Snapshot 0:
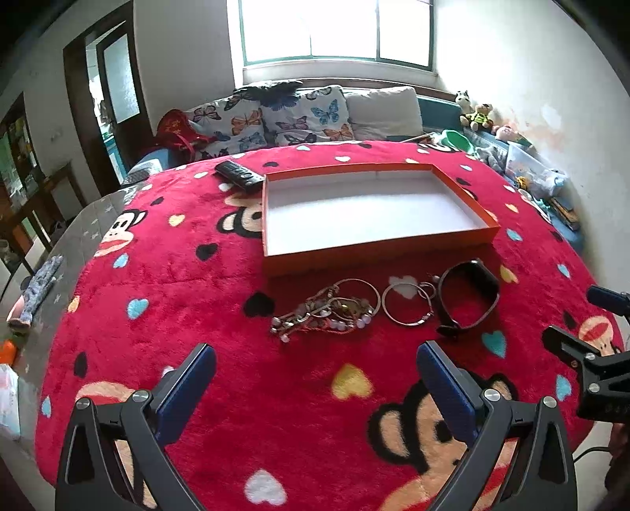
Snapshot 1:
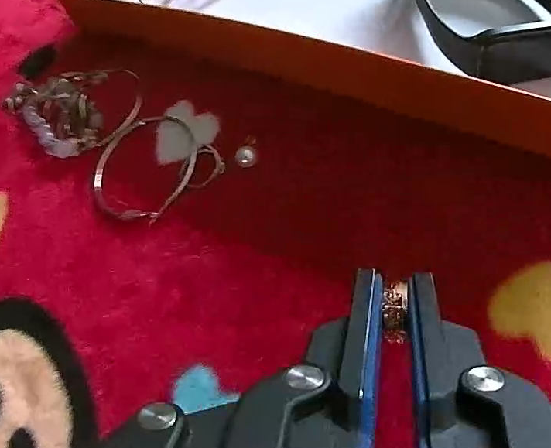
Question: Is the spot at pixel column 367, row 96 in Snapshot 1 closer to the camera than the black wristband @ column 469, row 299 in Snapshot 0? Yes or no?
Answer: Yes

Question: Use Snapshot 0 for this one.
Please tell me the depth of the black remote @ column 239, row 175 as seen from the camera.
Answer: About 38.9 cm

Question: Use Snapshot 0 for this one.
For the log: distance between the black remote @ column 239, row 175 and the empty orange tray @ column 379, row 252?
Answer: About 28.9 cm

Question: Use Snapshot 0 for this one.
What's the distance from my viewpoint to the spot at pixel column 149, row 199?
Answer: About 40.3 cm

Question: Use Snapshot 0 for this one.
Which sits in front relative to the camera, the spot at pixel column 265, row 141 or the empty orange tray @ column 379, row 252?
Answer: The empty orange tray @ column 379, row 252

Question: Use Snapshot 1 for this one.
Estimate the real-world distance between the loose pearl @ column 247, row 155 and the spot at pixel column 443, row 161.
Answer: About 7.3 cm

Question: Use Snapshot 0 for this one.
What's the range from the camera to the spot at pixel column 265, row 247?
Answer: About 23.6 cm

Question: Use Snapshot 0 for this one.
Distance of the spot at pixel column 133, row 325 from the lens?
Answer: About 20.8 cm

